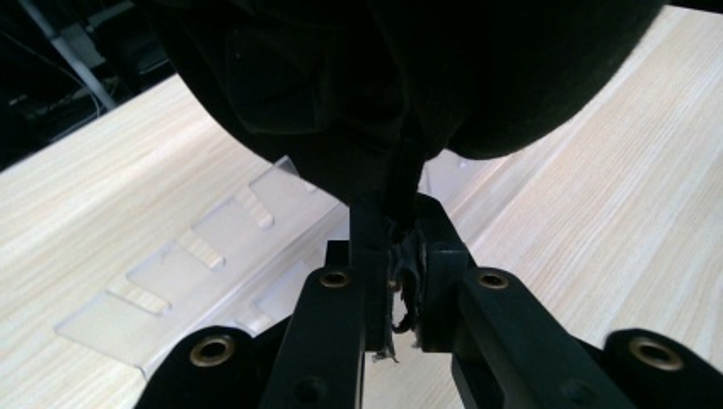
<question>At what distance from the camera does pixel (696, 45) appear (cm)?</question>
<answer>Depth: 33.3 cm.</answer>
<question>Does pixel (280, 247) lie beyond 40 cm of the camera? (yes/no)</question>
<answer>no</answer>
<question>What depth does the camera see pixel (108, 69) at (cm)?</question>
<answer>137.1 cm, roughly.</answer>
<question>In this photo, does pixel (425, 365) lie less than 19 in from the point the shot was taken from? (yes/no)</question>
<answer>yes</answer>
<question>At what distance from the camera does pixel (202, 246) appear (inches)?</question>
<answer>Maybe 8.7 in.</answer>
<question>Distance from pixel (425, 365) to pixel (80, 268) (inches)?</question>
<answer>roughly 10.5 in</answer>
